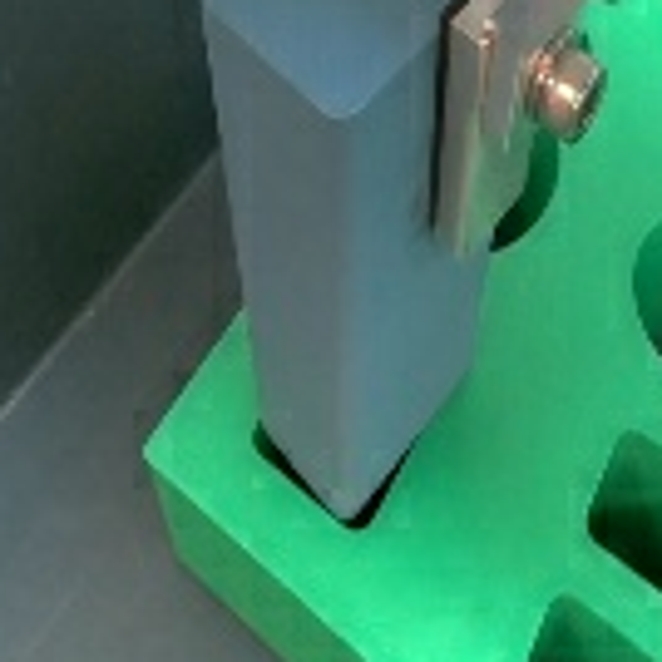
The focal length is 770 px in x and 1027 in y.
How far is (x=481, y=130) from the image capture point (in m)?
0.115

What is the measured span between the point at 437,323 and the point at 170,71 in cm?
16.4

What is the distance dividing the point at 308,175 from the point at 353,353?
3.2 cm

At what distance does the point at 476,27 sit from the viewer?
105 mm

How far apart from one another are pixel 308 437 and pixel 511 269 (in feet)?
0.268

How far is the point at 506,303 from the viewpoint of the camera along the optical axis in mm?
214

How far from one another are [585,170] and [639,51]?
5.0 centimetres

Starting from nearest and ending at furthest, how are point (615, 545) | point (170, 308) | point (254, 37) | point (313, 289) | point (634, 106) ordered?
point (254, 37)
point (313, 289)
point (615, 545)
point (634, 106)
point (170, 308)

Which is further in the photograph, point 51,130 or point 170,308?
point 170,308

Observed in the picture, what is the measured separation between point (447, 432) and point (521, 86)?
0.099 meters

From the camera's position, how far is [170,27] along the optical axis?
0.915ft

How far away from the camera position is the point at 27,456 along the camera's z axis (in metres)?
0.251

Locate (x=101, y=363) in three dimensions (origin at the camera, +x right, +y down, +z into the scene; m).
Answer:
(-0.078, 0.008, 0.266)

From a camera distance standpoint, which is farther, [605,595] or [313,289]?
[605,595]

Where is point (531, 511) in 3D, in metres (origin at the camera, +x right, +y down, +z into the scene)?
(0.049, 0.033, 0.187)

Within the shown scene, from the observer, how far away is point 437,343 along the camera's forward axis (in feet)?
0.542

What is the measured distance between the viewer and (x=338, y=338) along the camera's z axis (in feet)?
0.446

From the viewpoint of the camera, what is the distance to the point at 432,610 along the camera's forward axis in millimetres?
177

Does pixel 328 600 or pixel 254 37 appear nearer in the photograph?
pixel 254 37

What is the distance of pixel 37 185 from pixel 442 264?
0.162 meters

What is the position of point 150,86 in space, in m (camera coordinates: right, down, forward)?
(-0.065, -0.067, 0.279)

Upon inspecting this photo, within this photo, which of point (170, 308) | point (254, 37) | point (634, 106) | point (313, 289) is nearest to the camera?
point (254, 37)

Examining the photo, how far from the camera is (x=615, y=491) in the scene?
209 mm
